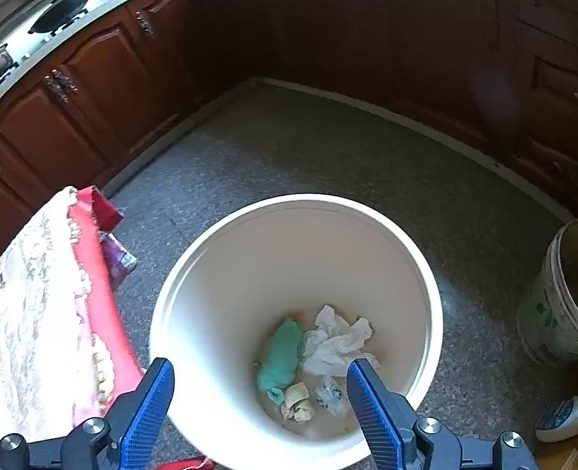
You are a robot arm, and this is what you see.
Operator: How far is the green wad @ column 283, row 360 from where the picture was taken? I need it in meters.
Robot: 0.444 m
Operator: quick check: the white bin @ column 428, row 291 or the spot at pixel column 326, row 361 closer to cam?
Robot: the white bin @ column 428, row 291
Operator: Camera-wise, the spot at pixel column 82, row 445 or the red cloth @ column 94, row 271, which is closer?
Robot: the spot at pixel column 82, row 445
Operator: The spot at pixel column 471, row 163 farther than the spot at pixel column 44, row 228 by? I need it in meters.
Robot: 0.576 m
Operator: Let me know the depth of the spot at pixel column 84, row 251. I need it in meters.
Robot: 0.294 m
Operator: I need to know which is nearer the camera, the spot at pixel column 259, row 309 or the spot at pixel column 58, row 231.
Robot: the spot at pixel column 58, row 231
